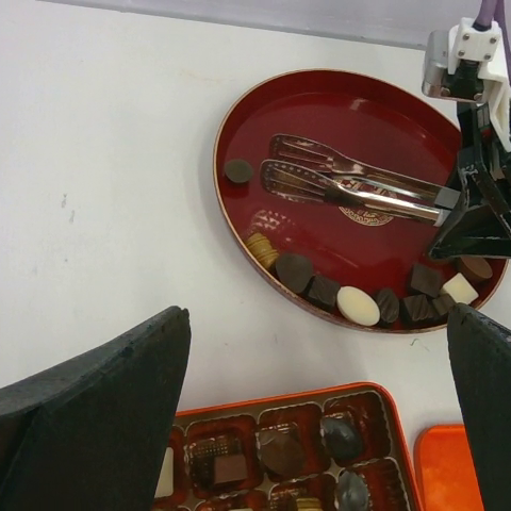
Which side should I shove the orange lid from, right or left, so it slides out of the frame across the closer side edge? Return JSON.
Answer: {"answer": "left"}
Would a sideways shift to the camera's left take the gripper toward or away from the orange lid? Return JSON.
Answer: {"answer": "away from"}
